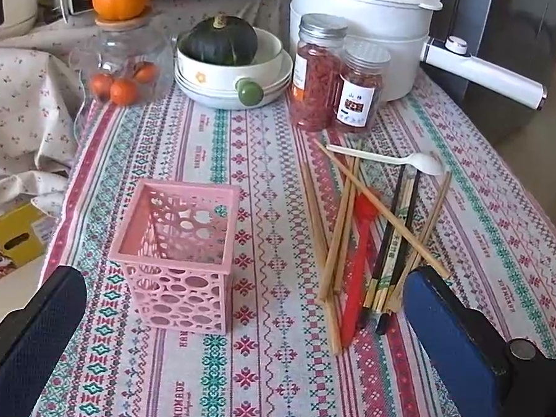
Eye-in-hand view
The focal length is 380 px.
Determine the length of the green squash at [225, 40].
105 millimetres.

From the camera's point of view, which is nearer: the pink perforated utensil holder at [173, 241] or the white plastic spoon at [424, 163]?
The pink perforated utensil holder.

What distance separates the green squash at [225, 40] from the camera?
494 millimetres.

